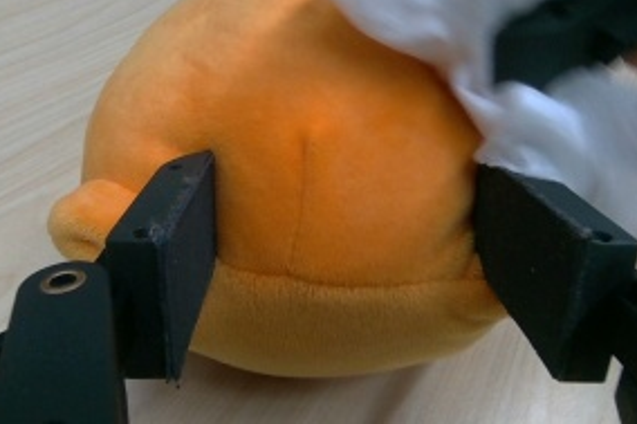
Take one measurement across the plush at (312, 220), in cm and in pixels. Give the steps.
True size: about 9.1 cm
Edges: (130, 51), (454, 352)
Size in pixels = sqrt((454 - 130)^2 + (352 - 51)^2) = 442 px
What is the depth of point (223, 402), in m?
0.138
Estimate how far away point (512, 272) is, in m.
0.083
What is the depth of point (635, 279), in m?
0.069
